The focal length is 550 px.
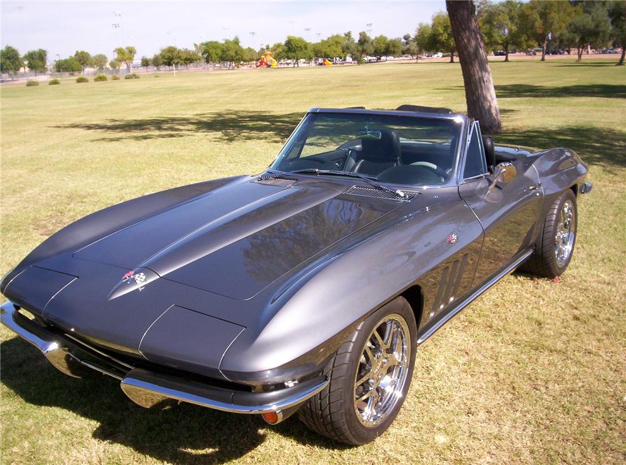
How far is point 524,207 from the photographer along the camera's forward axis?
403 centimetres

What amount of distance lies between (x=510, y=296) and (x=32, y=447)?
11.3ft

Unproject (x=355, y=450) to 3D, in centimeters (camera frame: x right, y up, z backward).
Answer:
(21, -106, -269)

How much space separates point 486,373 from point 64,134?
15.4 meters

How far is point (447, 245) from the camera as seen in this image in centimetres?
310

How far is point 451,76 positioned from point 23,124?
32.5 m

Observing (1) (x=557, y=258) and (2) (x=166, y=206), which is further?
(1) (x=557, y=258)

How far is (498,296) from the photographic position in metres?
4.42

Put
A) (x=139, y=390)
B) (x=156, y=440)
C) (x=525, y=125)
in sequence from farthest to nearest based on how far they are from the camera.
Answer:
(x=525, y=125) > (x=156, y=440) > (x=139, y=390)

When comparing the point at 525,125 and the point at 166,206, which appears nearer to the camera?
the point at 166,206

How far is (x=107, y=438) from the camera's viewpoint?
2.79 metres

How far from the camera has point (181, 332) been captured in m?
2.26

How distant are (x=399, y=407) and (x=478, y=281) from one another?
1.12 metres

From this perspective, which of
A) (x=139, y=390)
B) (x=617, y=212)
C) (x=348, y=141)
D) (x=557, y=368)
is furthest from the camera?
(x=617, y=212)

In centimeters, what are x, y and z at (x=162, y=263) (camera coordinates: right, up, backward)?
(-74, -15, -272)

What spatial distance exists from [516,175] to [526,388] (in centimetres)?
163

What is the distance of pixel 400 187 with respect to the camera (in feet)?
11.8

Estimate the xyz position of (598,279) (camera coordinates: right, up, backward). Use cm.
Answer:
(244, -40, -473)

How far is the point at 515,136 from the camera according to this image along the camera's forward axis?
12.7 metres

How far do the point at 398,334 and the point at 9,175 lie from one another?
9.37 m

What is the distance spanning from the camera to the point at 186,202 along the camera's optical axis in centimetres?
368

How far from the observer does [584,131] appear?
43.0ft

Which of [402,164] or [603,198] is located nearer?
[402,164]
